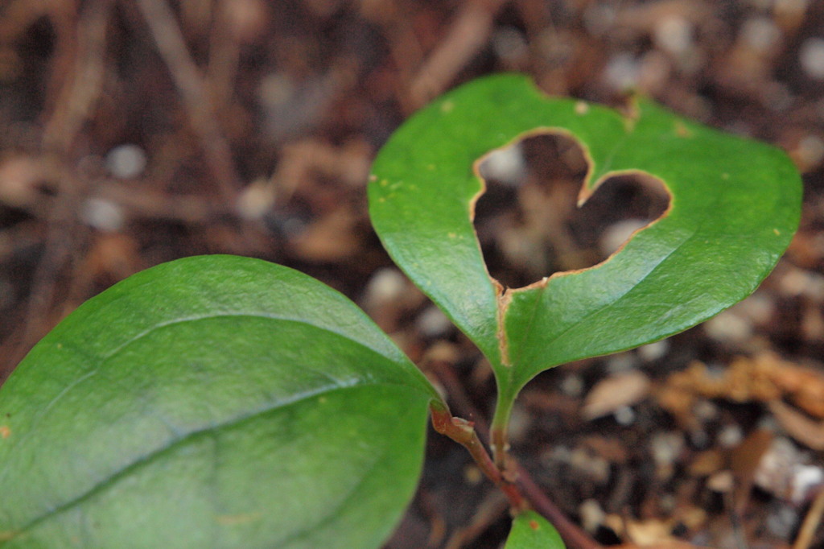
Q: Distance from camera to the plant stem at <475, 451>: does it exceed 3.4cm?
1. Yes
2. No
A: 1. Yes
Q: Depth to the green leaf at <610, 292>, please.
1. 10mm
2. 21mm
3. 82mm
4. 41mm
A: 3. 82mm
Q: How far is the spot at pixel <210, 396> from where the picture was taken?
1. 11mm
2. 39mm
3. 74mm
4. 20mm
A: 3. 74mm
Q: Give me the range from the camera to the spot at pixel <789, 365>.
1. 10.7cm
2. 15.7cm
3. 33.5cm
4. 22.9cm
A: 1. 10.7cm
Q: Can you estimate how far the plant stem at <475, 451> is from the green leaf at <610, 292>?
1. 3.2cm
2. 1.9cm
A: 2. 1.9cm
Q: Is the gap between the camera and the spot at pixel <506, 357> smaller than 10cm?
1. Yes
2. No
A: 1. Yes
